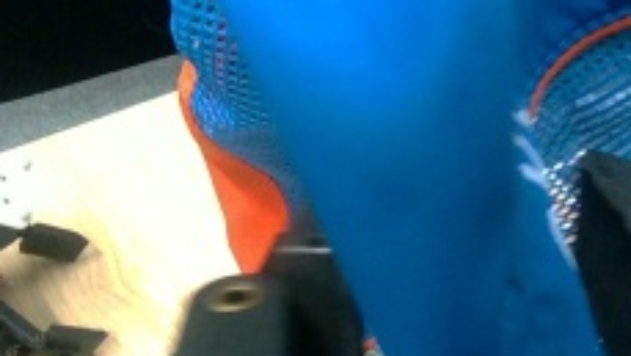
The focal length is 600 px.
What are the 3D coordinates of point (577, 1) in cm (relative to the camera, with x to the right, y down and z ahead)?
(5.0, -3.4, 10.9)

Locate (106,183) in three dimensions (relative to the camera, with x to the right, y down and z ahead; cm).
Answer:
(-18.4, 0.5, 57.8)

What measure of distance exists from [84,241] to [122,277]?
40mm

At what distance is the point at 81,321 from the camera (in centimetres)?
47.3

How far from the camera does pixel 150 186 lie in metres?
0.573

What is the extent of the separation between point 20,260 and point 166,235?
108 millimetres

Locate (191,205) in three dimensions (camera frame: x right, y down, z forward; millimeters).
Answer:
(-106, 24, 556)

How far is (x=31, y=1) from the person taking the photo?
4.795 feet

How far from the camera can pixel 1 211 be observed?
0.364 metres

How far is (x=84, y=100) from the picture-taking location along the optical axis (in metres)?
1.663

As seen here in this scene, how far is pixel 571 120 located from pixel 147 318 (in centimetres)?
42.6

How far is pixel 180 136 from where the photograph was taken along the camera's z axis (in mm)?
623

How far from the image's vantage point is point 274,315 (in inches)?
2.77

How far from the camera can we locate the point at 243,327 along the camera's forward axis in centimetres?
6.9

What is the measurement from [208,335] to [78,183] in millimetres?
546

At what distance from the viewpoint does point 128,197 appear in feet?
1.850
